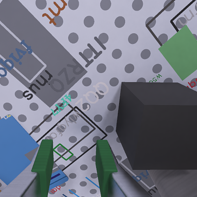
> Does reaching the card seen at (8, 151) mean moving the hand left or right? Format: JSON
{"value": "left"}
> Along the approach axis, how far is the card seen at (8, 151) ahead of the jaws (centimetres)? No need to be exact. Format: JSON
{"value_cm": 3}
